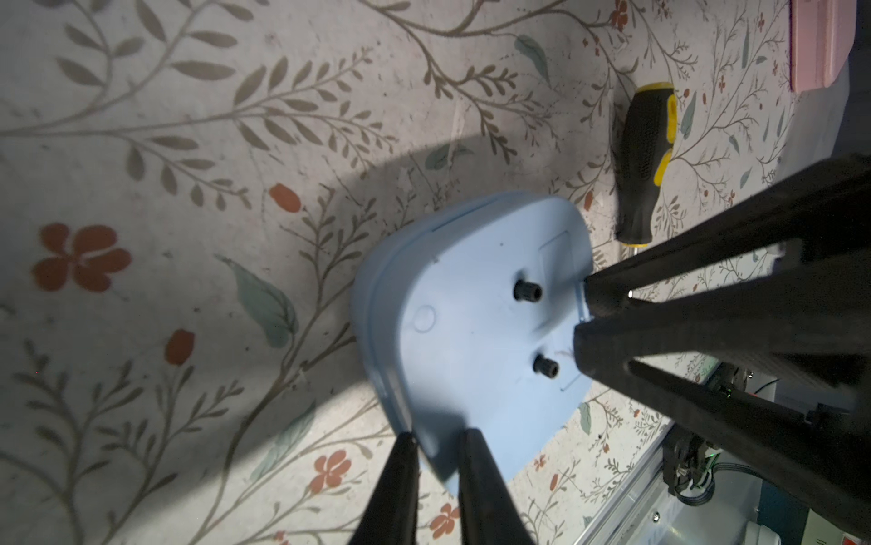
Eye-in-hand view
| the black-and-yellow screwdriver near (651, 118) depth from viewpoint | 16 centimeters |
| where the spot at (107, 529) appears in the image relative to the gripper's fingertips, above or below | below |
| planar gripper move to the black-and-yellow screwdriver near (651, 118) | right 11 centimeters, up 8 centimeters |
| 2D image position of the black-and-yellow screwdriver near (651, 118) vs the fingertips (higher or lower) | higher |
